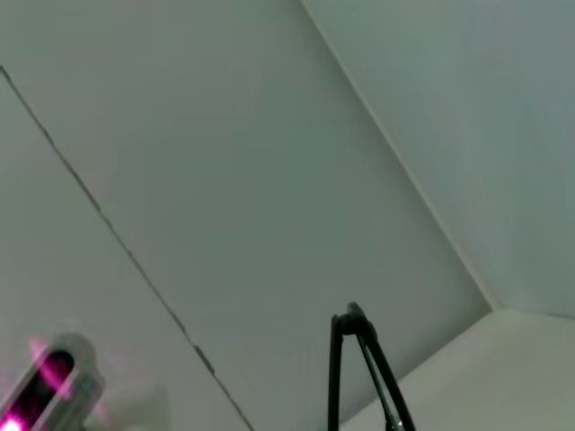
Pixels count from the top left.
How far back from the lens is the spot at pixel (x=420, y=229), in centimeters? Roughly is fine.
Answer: 77
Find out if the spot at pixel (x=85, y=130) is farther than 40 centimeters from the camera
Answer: yes
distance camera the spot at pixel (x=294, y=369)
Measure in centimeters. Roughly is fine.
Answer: 71
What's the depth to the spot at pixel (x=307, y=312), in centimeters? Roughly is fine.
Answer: 72
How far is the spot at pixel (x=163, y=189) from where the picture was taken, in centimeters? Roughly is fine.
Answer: 67
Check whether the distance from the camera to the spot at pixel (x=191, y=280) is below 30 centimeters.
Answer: no
